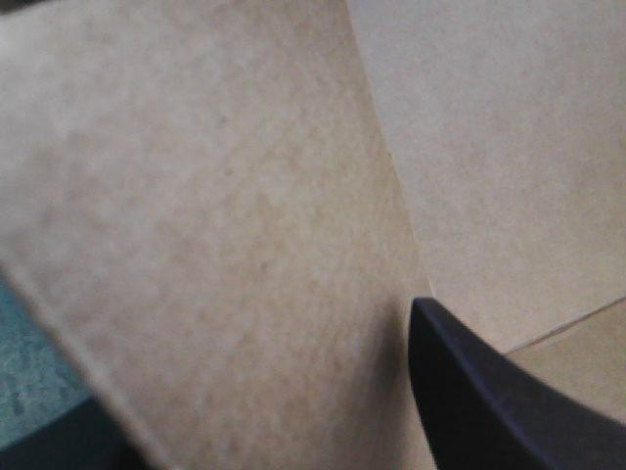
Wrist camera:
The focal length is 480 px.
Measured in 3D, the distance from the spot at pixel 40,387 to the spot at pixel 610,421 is 201 mm.
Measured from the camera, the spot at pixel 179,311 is 61 mm away.
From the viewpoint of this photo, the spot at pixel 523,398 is 74 mm away.
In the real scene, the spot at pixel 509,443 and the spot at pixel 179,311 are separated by 47 mm, point to point.
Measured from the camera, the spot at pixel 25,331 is 196 mm away.
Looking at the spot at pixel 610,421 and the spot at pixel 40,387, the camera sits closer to the spot at pixel 610,421.
